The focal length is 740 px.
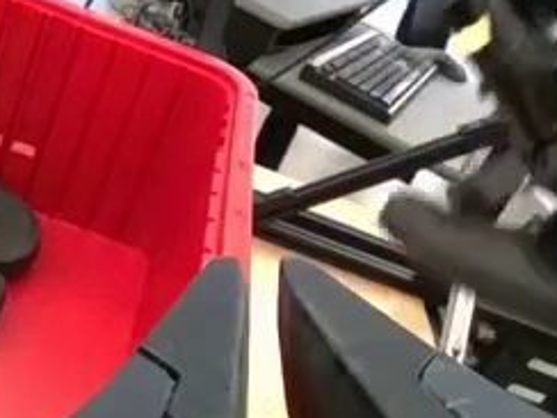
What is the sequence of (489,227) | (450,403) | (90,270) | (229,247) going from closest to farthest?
1. (450,403)
2. (229,247)
3. (489,227)
4. (90,270)

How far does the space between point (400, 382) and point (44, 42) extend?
1.856 ft

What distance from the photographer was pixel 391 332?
8.3 cm

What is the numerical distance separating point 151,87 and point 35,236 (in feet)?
0.505

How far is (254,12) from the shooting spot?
110.5 cm

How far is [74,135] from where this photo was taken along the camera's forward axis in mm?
614

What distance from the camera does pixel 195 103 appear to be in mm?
599

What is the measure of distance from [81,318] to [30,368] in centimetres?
6.7

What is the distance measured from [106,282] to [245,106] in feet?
0.635

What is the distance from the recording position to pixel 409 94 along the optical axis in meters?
1.204

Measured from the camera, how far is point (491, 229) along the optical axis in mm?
517

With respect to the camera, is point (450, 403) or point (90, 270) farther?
point (90, 270)

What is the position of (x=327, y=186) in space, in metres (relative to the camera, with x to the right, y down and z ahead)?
(0.050, -0.026, 0.803)

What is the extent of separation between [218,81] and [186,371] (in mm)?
534

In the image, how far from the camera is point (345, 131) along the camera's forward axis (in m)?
1.084

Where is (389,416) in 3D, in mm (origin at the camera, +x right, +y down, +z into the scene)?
(9, 18, 66)

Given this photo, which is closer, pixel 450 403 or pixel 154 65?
pixel 450 403

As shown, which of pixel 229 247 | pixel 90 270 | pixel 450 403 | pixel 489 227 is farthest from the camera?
pixel 90 270

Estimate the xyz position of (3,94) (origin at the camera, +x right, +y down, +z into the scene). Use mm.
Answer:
(-232, -96, 594)

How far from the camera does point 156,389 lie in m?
0.067

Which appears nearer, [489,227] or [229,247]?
[229,247]

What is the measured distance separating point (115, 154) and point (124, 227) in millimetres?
71

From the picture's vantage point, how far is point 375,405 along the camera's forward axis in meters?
0.069
